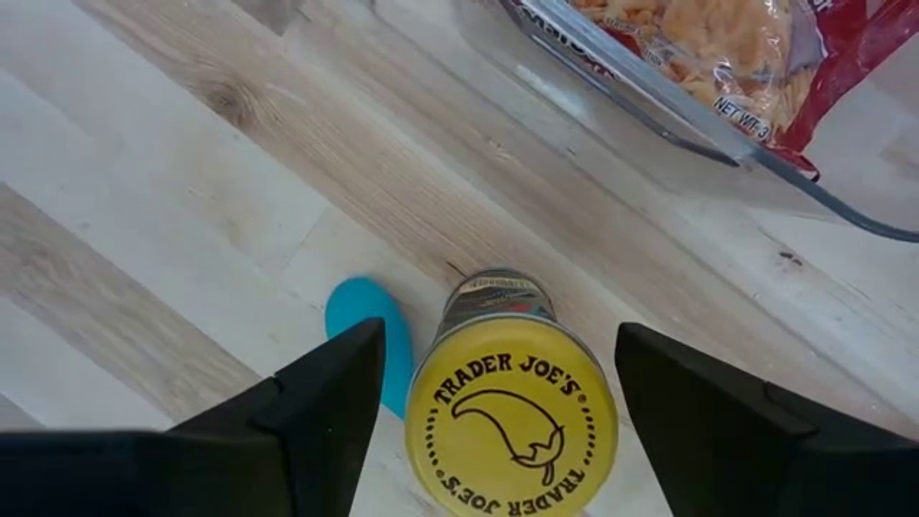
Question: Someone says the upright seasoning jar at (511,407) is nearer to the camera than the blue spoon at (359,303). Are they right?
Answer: yes

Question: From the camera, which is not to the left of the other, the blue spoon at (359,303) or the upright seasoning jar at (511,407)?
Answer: the upright seasoning jar

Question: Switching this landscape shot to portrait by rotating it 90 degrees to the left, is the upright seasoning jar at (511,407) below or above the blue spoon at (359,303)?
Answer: above

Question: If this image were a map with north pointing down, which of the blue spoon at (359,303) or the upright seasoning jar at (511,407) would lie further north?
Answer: the upright seasoning jar

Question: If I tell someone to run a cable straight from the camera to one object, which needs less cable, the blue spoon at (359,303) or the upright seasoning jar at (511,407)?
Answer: the upright seasoning jar

